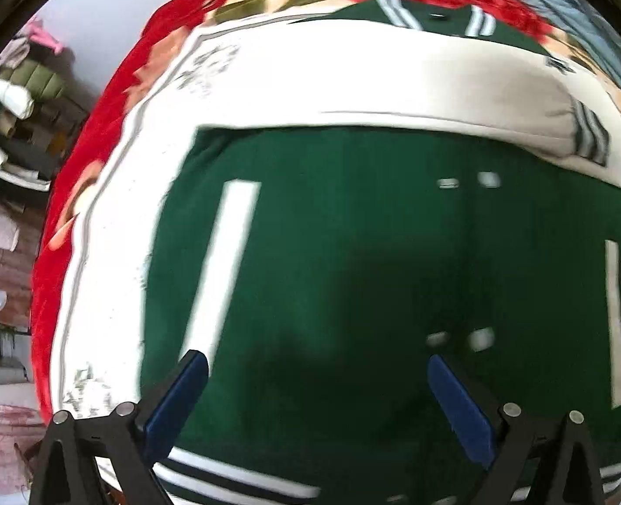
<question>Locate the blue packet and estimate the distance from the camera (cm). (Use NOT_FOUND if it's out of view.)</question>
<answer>NOT_FOUND</answer>
<question>Locate the green varsity jacket and estimate the distance from the camera (cm). (Use NOT_FOUND if it's out of view.)</question>
<answer>(x=358, y=260), 18 cm</answer>
<question>Please tell me the depth of the spot at (x=261, y=216) as seen from the camera. No need to be exact. Reply in plain English.</question>
<answer>20 cm or so.</answer>
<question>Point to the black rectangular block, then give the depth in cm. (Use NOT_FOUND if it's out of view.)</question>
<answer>NOT_FOUND</answer>
